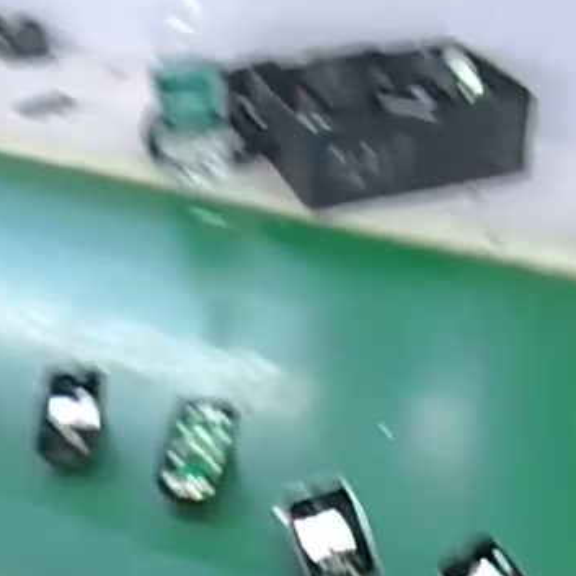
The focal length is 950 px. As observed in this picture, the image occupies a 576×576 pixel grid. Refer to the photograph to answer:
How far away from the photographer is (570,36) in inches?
54.76

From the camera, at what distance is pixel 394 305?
3.594 ft

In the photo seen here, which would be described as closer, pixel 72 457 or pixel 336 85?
pixel 72 457

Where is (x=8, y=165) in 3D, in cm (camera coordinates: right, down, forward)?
(-30.2, -13.3, 107.1)

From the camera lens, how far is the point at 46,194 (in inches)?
41.93

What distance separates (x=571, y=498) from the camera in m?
0.98

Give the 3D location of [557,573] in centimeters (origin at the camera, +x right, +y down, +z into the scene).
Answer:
(28.7, 30.5, 99.2)

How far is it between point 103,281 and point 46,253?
0.07 m

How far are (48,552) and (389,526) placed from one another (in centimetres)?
50.7

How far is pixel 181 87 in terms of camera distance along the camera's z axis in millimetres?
937

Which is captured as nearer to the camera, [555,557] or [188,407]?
[188,407]

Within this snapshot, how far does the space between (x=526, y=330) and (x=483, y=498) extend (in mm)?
194

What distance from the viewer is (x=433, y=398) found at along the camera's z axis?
42.90 inches

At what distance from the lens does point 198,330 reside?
1.08m

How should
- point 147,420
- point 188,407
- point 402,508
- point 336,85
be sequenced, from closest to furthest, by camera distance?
1. point 188,407
2. point 147,420
3. point 336,85
4. point 402,508

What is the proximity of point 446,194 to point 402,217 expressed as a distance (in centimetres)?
5.2

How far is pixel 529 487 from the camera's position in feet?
3.35

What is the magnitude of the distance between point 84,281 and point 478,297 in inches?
17.15

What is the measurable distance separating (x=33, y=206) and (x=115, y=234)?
0.309ft

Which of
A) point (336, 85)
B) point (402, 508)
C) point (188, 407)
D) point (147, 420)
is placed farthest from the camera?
point (402, 508)

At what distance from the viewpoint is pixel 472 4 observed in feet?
4.91

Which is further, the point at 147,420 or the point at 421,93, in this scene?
the point at 421,93

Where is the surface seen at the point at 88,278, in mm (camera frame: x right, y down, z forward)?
(-216, -10, 1063)
